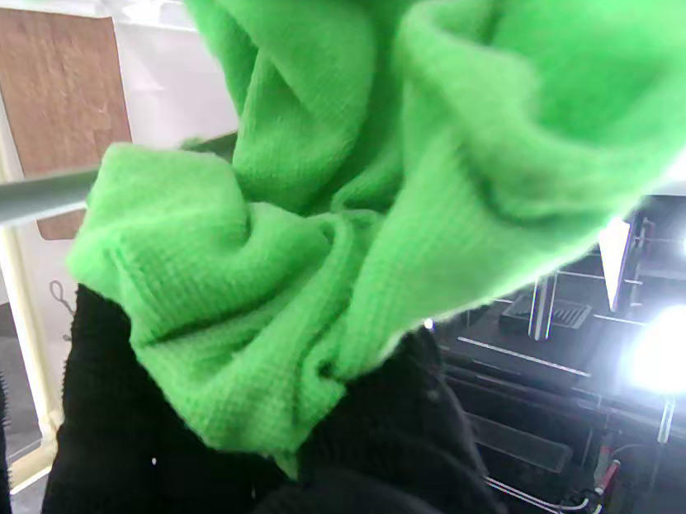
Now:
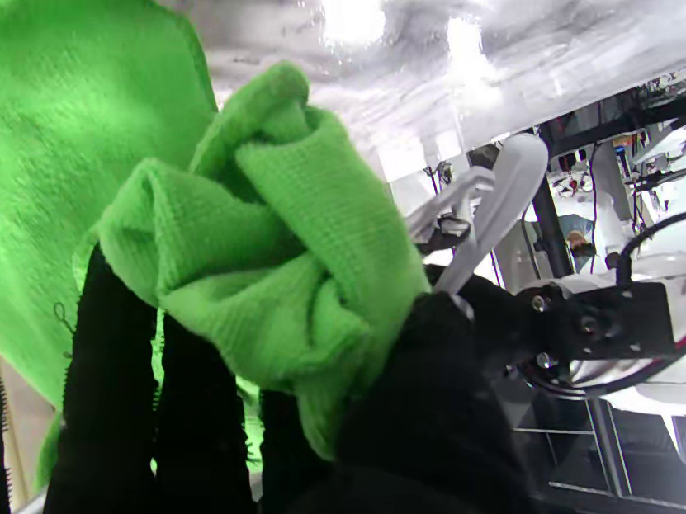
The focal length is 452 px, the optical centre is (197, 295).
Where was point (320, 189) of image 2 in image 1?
moved
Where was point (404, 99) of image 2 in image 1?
out of view
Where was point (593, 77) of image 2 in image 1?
out of view
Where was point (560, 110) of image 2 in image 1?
out of view
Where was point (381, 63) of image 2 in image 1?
out of view
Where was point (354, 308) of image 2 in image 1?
moved
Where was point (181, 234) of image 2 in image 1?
moved
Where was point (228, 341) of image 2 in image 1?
moved
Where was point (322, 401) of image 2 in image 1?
on the gripper
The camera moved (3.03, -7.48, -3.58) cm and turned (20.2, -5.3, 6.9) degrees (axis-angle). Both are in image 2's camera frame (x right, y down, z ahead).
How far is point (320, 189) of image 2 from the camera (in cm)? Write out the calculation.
Same point in image 1: it moved, so can't triangulate
Depth ≈ 8.0 cm
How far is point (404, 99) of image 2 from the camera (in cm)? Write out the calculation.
Same point in image 1: out of view, so can't triangulate
Depth ≈ 43.2 cm
